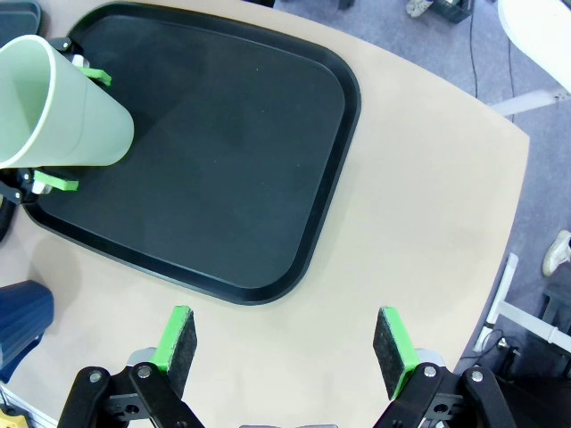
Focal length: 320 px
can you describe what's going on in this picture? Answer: a gripper with green-edged fingers is over a pale tabletop with a large black tray on it. another gripper at the upper left is holding a pale green cup over the tray, and a blue container sits at the left edge. a grey floor, cables and someone's shoe show in the background.
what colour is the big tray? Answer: black
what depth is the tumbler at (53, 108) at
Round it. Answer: About 14 centimeters.
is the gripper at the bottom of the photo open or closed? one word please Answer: open
